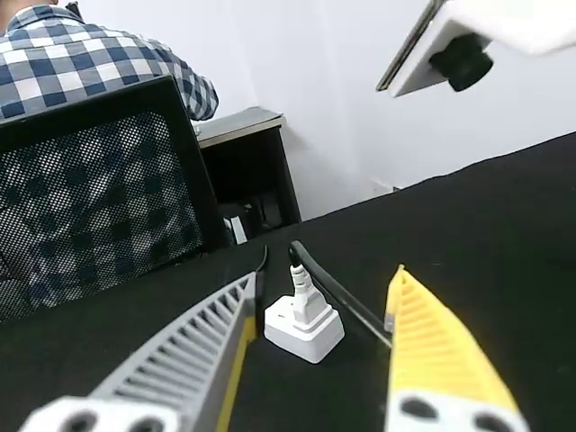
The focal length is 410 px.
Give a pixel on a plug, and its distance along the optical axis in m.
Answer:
(301,288), 0.219 m

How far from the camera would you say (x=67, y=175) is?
0.505 meters

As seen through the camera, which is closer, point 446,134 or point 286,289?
point 286,289

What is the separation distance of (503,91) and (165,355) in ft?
3.250

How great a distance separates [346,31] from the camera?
139.9 centimetres

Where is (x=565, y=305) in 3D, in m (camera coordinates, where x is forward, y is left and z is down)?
(0.230, -0.162, 0.053)

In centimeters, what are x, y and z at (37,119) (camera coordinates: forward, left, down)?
(46.9, 27.5, -10.6)

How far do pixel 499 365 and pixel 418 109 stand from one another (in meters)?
1.102

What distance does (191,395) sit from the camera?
0.260ft

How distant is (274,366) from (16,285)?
48.0 cm

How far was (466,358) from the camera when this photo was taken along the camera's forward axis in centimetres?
9.3

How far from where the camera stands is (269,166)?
1.557m

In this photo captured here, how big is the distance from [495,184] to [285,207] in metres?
1.257

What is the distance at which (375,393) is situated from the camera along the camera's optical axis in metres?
0.205

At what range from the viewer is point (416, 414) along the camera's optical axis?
79mm

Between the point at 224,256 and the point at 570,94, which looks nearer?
the point at 224,256

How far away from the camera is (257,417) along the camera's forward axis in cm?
20.8

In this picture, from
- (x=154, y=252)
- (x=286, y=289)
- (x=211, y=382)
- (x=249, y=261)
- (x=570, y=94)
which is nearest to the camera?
(x=211, y=382)
